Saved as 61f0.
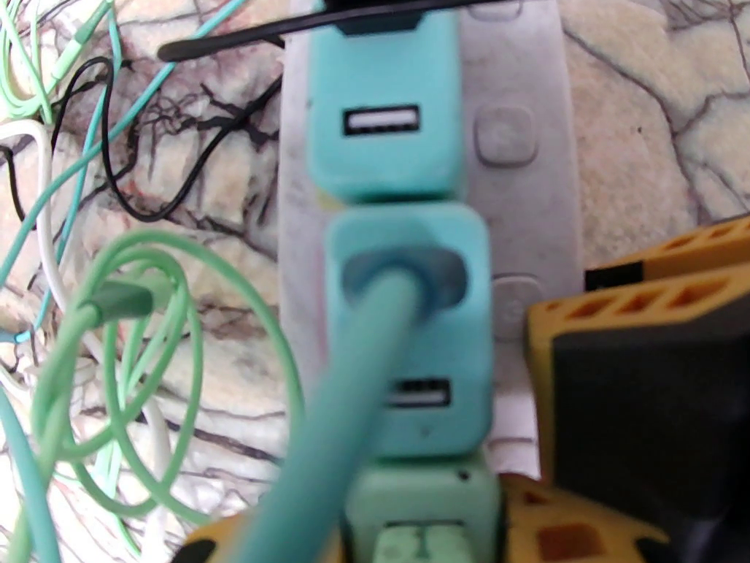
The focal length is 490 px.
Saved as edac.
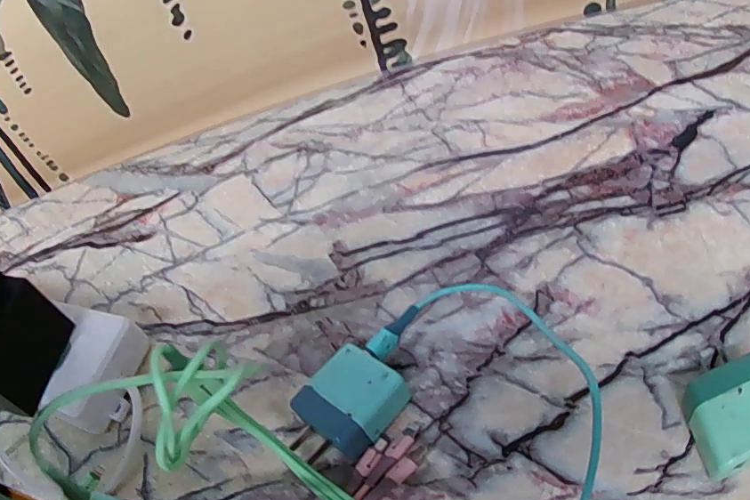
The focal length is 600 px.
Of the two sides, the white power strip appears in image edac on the left.
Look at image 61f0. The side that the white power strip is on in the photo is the right.
